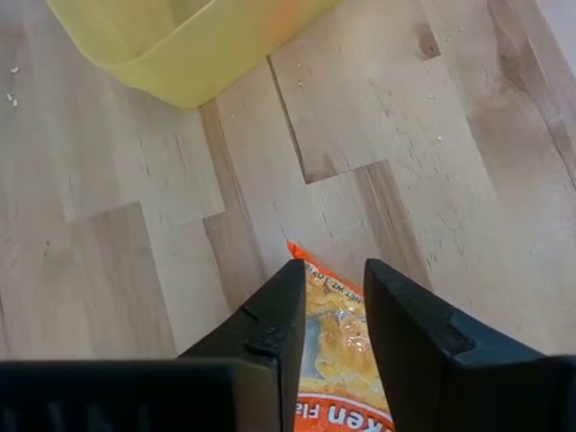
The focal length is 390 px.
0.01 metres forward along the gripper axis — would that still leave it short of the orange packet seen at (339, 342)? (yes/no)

yes

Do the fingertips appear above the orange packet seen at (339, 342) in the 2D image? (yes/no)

yes

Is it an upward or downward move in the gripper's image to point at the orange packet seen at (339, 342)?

down

